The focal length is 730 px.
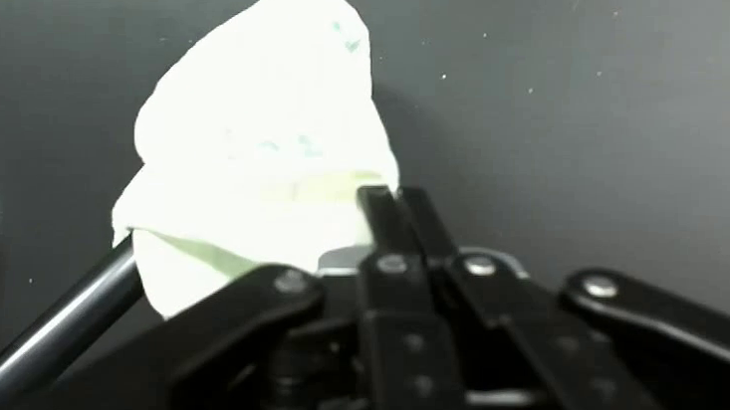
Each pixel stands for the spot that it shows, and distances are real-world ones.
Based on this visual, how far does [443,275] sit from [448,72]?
11.33 inches

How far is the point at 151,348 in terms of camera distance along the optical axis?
3.99 inches

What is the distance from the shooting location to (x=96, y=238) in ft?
1.431

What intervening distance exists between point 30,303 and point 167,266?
0.293 meters

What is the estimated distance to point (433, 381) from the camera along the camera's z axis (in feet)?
0.308

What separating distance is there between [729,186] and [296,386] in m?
0.329

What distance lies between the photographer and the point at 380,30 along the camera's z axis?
412 millimetres

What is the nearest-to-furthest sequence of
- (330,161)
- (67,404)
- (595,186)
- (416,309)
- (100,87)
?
(67,404) → (416,309) → (330,161) → (595,186) → (100,87)

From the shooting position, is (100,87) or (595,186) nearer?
(595,186)

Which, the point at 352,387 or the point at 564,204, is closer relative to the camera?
the point at 352,387

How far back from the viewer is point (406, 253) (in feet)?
0.455

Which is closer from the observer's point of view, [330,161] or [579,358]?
[579,358]

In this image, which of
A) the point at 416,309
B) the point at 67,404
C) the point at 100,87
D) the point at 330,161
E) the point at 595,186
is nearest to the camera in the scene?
the point at 67,404

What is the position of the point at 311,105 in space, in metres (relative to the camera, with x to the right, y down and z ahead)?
(-0.014, -0.026, 0.190)

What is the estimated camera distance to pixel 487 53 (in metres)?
0.405

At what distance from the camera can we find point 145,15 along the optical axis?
430mm

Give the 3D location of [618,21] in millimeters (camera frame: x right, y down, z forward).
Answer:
(130, -96, 396)

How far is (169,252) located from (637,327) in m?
0.123

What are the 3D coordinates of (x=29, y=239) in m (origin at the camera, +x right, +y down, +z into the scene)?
(-0.212, 0.023, 0.442)

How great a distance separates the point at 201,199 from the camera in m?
0.194

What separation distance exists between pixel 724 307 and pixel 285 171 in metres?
0.287

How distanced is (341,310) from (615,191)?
30.2 cm

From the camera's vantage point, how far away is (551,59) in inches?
15.77
